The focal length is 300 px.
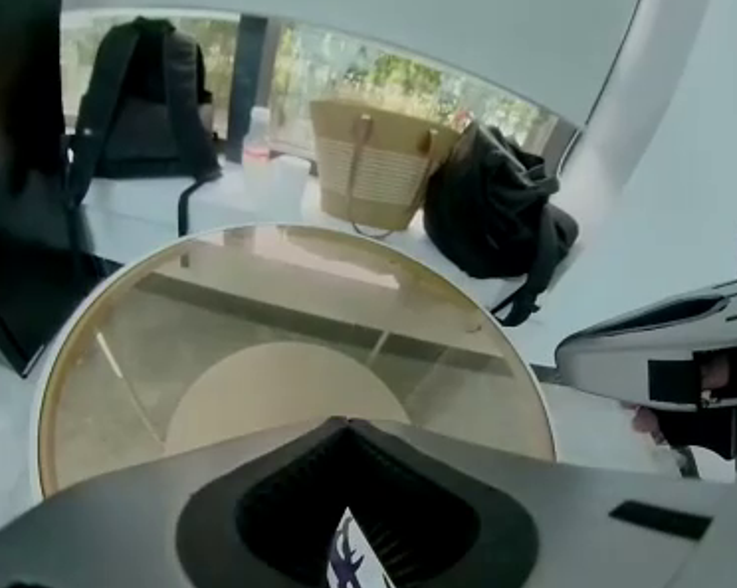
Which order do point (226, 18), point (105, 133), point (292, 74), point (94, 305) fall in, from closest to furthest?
point (94, 305), point (105, 133), point (226, 18), point (292, 74)

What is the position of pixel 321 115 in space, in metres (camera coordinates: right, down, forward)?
(-0.094, -0.377, 0.562)

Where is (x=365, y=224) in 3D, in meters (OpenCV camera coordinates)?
(-0.006, -0.166, 0.702)

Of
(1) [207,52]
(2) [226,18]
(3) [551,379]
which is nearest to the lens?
(2) [226,18]

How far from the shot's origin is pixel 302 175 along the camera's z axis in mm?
646

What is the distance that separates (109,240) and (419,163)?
2.825 ft

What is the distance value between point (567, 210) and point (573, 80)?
34.5cm

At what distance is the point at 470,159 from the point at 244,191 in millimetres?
499

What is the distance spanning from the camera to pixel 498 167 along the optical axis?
0.514 meters

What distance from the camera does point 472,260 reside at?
661 mm

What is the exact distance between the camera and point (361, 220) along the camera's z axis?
0.692m

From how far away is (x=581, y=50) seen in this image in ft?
1.696

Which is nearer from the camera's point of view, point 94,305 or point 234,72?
point 94,305

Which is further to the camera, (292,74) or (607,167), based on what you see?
(292,74)

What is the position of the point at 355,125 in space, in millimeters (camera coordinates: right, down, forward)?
(-22, -344, 555)

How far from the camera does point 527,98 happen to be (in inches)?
23.88

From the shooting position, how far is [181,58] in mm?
499

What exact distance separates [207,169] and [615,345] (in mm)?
773

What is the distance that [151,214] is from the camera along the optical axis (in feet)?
2.012

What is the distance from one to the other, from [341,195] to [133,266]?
1.477 ft

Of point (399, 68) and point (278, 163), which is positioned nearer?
point (278, 163)

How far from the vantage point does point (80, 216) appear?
0.609m

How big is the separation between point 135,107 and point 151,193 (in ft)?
0.695
